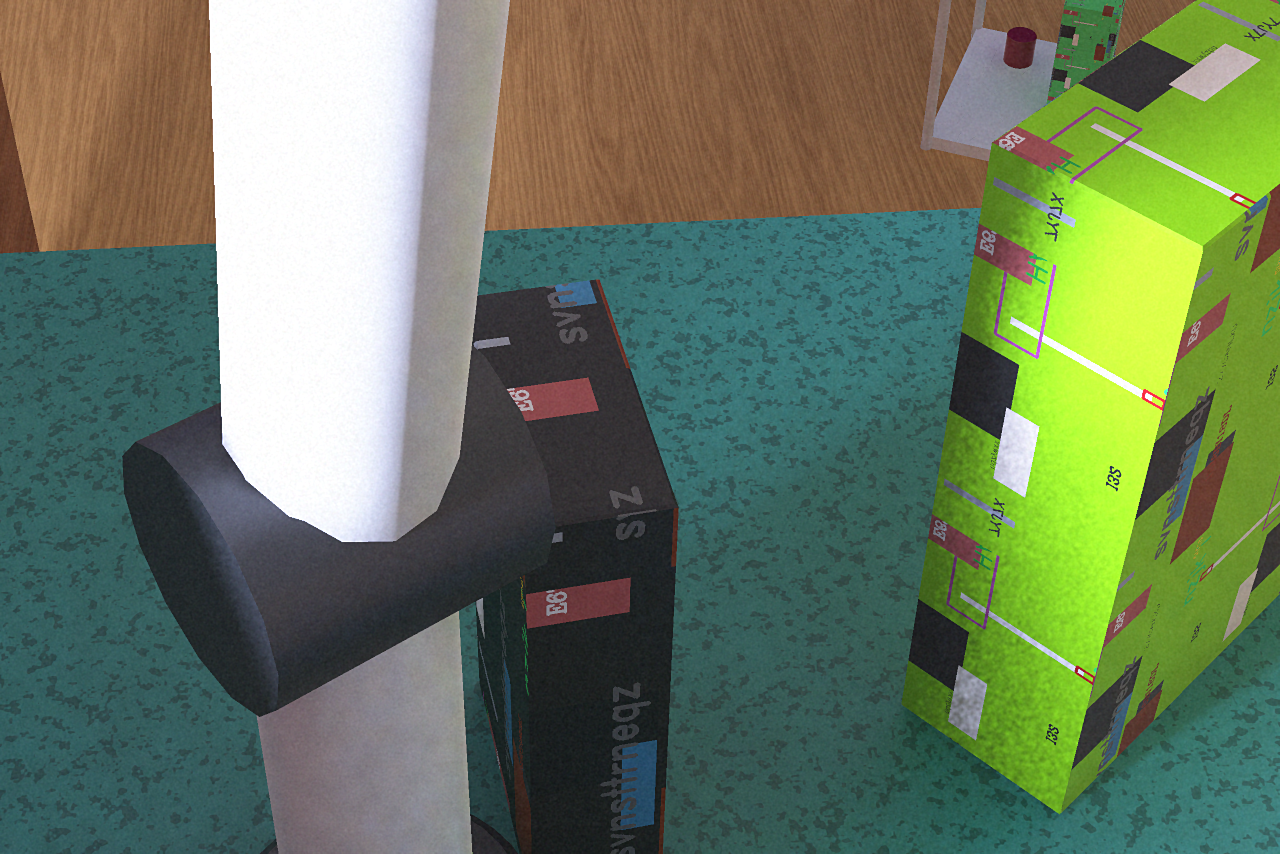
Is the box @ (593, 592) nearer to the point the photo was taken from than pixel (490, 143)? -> no
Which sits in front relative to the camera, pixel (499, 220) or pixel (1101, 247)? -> pixel (1101, 247)
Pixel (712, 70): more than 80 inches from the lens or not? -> yes
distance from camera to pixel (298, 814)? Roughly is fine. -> 21 inches
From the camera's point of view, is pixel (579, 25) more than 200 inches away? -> no
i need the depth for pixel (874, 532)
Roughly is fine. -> 29 inches
